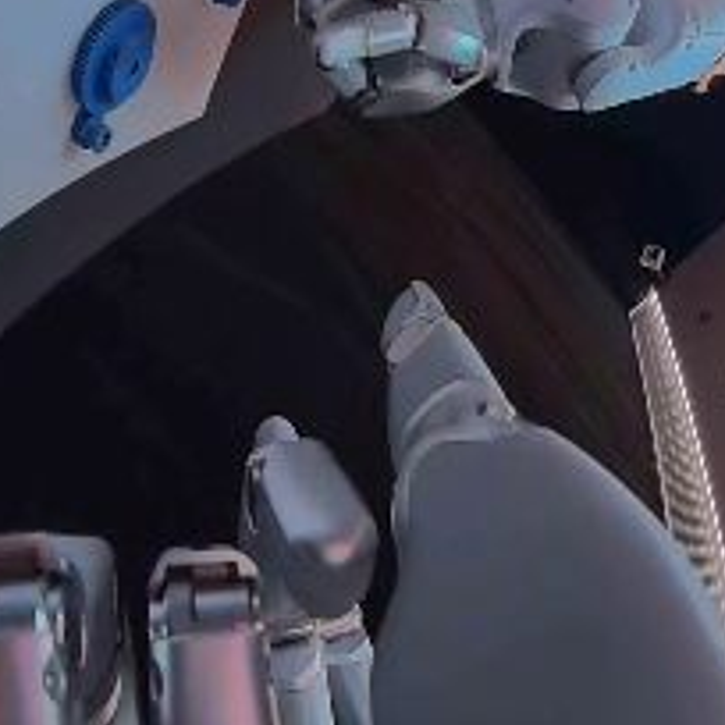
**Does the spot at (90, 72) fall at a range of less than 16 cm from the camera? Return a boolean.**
false

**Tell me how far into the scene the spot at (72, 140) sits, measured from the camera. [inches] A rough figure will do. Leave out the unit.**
11

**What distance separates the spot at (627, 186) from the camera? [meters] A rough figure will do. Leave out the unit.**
2.50

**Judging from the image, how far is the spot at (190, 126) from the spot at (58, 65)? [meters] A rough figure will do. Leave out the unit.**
0.22

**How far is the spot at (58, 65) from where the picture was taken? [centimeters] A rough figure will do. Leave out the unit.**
23

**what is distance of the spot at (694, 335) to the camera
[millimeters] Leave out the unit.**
2083

